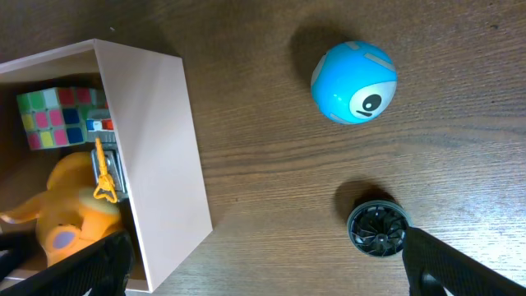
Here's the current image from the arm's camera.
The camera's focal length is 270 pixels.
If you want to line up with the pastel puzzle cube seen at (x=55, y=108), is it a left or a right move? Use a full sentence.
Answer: For alignment with the pastel puzzle cube seen at (x=55, y=108), the direction of travel is left.
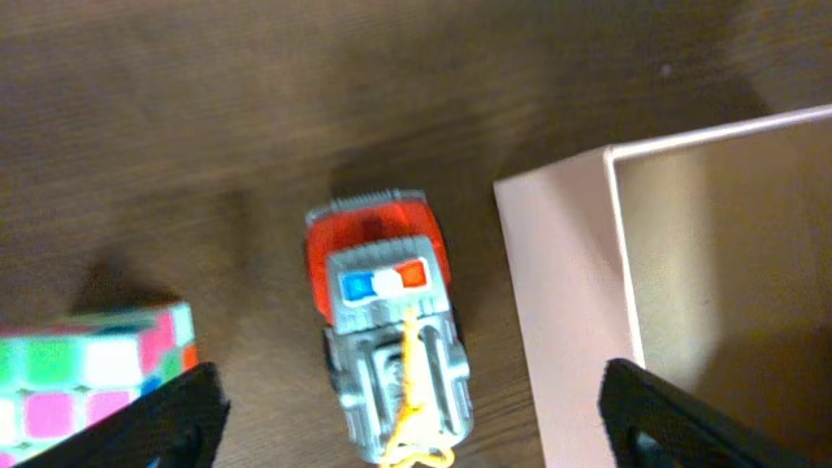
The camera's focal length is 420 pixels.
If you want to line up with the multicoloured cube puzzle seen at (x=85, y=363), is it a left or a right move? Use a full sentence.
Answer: For alignment with the multicoloured cube puzzle seen at (x=85, y=363), the direction of travel is left.
